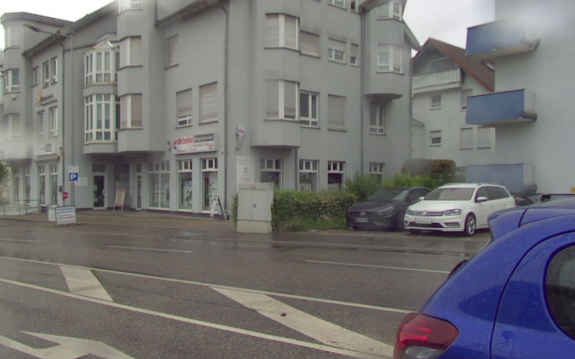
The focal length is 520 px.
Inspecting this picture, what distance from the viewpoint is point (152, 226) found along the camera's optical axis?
20.3 meters

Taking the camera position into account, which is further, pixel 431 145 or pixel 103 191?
pixel 431 145

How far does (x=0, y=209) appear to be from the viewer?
33.9 meters

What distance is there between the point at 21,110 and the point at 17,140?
1810mm

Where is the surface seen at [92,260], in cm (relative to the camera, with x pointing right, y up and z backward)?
(-427, -173, -1090)

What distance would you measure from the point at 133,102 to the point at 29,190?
15.4 meters

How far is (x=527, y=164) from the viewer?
2048 centimetres

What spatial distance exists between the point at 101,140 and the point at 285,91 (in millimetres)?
10526

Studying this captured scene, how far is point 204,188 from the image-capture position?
935 inches

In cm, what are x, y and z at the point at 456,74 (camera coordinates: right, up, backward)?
(1210, 745, -3964)

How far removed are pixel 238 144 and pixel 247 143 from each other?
0.66 m

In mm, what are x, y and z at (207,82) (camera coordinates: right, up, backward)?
(-3606, 4202, -23015)

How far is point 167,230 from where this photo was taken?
18.7 metres

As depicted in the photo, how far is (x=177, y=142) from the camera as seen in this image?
24.5 meters

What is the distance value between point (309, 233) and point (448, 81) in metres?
27.2

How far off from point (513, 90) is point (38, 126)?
1014 inches

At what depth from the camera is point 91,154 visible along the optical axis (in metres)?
26.2

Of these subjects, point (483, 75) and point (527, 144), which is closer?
point (527, 144)

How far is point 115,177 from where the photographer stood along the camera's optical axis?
2921 centimetres

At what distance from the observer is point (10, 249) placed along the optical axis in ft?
43.3

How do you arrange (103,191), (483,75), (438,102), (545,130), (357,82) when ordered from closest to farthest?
(545,130)
(357,82)
(103,191)
(483,75)
(438,102)

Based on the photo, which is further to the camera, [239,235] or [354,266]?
[239,235]

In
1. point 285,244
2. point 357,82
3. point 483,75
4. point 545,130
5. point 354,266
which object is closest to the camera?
point 354,266
